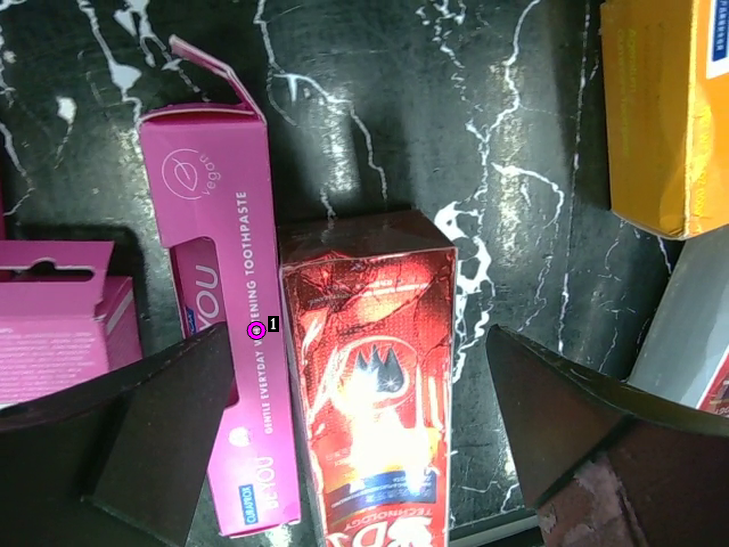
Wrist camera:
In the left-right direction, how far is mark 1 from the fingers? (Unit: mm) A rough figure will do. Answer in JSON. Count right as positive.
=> {"right_mm": -34}
